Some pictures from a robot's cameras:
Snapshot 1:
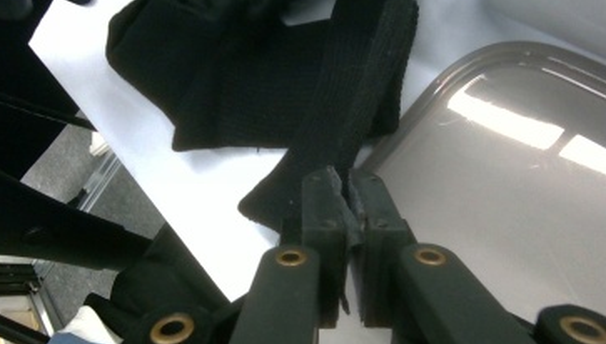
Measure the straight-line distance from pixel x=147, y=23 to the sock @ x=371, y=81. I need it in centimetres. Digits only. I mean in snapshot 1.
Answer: 19.3
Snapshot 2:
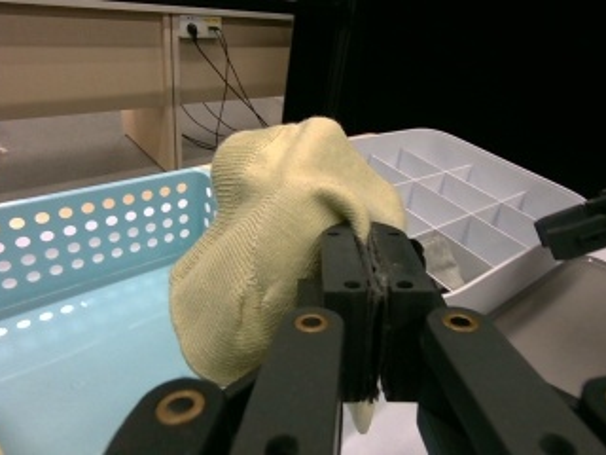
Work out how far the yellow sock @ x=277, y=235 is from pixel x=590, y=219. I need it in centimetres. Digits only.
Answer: 27.9
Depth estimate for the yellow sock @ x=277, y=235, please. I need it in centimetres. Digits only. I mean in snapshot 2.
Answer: 11.0
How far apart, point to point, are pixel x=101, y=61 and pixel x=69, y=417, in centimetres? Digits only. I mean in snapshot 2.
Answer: 146.0
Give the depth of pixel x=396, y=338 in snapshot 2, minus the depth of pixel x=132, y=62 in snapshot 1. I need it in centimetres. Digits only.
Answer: -18.1
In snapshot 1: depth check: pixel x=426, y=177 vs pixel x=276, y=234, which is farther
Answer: pixel x=276, y=234
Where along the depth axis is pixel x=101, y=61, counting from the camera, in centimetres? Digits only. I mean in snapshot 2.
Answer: 142.6
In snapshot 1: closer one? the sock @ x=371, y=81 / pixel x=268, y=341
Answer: pixel x=268, y=341
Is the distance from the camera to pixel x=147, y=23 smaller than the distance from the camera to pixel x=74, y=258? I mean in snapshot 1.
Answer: Yep
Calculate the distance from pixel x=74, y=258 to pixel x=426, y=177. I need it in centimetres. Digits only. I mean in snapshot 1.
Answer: 42.2
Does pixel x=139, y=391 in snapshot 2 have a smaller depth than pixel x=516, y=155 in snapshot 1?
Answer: Nope
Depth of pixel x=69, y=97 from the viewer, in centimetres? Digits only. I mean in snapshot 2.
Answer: 143.2
